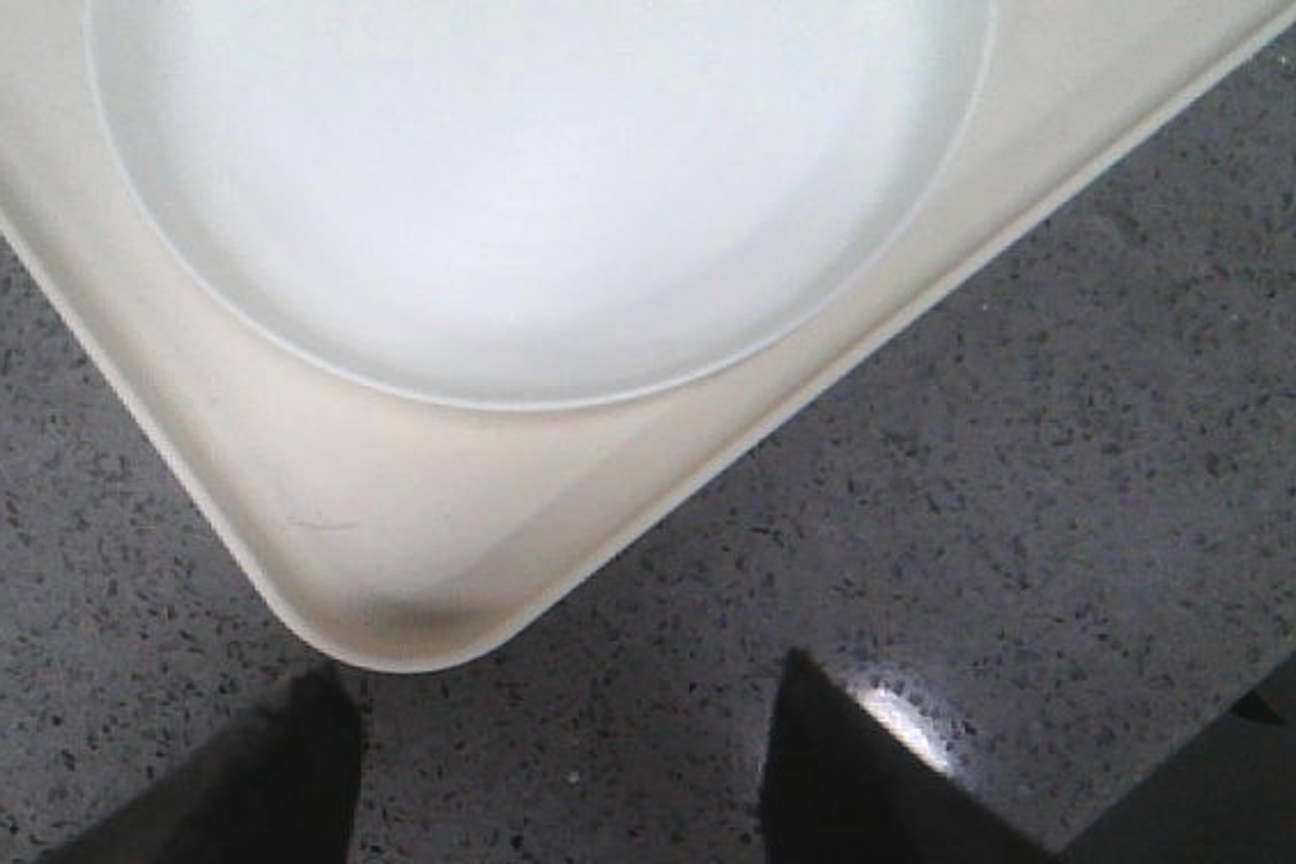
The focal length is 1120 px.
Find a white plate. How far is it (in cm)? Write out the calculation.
Location: (506, 205)
Opposite edges: (143, 204), (915, 204)
Size in pixels = 915 - 143 = 772 px
Actual size: about 15.8 cm
Distance = focal length * actual size / size in pixels = 1120 * 15.8 / 772 = 22.9 cm
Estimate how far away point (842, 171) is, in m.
0.236
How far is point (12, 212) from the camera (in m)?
0.248
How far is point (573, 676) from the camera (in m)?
0.223
